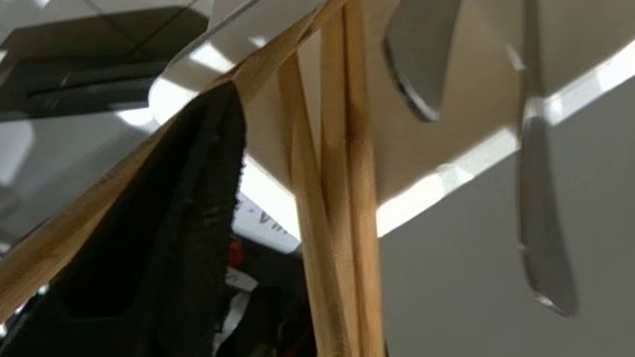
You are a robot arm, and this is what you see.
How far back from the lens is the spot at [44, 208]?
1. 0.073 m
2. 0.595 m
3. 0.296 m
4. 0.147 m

2

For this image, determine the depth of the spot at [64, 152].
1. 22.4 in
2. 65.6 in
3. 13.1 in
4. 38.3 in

1

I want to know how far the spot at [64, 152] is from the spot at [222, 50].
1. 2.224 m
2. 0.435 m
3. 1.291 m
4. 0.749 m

2

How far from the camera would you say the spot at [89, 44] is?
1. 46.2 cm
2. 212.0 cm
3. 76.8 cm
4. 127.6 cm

3

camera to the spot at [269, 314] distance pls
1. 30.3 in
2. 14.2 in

1

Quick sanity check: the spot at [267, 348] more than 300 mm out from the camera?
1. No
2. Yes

2

